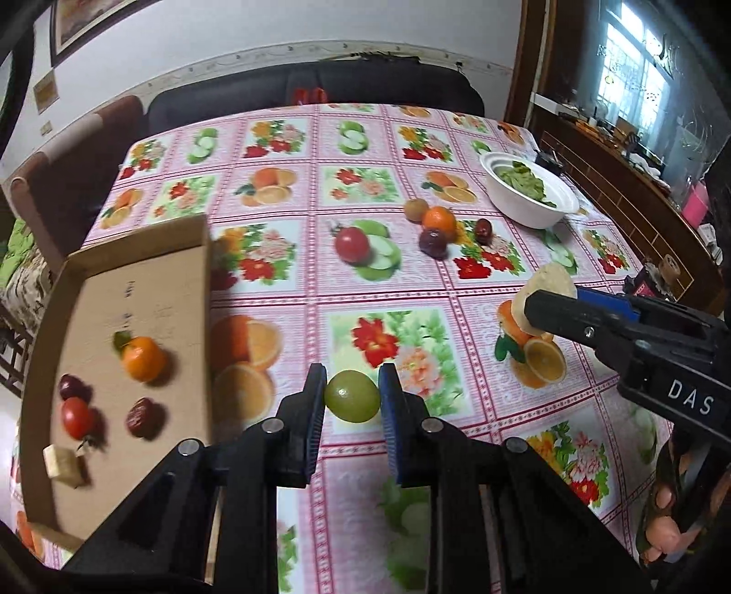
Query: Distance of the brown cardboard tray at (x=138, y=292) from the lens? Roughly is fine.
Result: 22 cm from the camera.
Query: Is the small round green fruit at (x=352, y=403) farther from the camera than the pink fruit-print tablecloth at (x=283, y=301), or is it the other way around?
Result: The farther one is the pink fruit-print tablecloth.
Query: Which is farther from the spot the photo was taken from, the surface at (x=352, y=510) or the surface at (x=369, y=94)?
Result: The surface at (x=369, y=94) sits farther back.
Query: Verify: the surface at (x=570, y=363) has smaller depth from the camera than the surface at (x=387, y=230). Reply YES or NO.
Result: YES
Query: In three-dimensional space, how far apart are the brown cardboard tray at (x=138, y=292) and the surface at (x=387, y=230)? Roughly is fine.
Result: Around 27 cm.
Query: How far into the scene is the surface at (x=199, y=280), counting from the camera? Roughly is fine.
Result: Depth: 24 cm.
